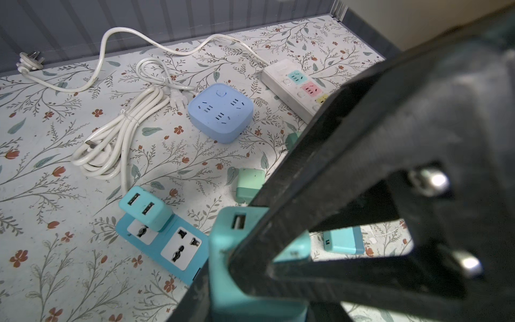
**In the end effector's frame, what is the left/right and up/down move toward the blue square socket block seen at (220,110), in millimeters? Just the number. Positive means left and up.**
61, 20

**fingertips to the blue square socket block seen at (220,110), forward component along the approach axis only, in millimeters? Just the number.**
261

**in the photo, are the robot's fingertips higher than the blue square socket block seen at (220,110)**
no

